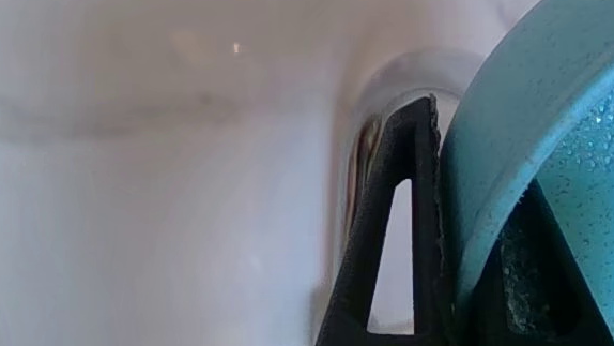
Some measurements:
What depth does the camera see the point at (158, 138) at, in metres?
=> 0.460 metres
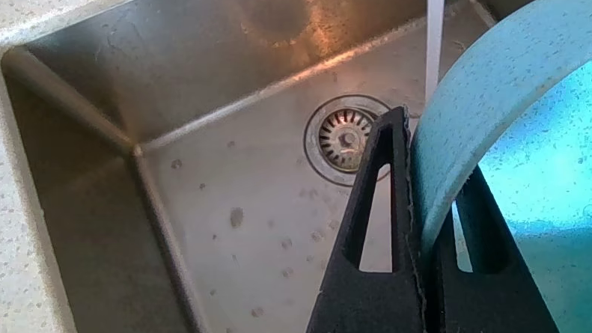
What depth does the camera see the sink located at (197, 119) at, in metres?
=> 0.584 metres
